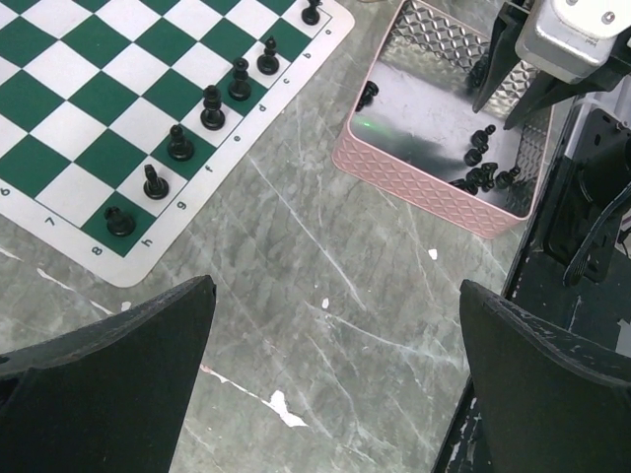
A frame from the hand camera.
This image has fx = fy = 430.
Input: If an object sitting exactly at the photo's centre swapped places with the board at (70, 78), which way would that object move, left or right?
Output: left
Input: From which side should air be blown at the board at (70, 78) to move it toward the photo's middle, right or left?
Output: left
